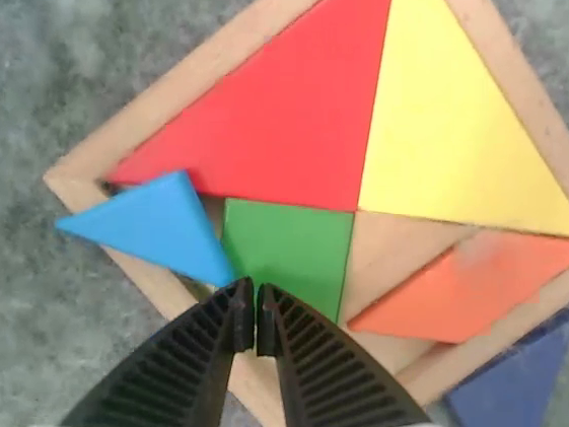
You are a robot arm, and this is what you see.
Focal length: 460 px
- What distance separates pixel x=76, y=70 from the camera?
Options: 13cm | 9cm
- 13cm
- How far is pixel x=434, y=236 from where the picture was taken?
Options: 8cm | 13cm | 22cm | 37cm
- 13cm
- Estimate the camera's range to pixel x=348, y=206.
Options: 13cm | 9cm
- 13cm
- Determine whether pixel x=48, y=156 is positioned at a distance of less than 19cm from the camera.
Options: No | Yes
- Yes
- Can you tell how far pixel x=362, y=267 is from the camera?
Options: 6cm | 27cm | 13cm
- 13cm
- What's the depth of pixel x=532, y=16 in this frame?
Options: 8cm | 13cm | 3cm | 5cm
- 13cm
- How far do you reckon pixel x=76, y=70 is from pixel x=434, y=236?
Options: 11cm | 5cm | 2cm | 1cm
- 11cm
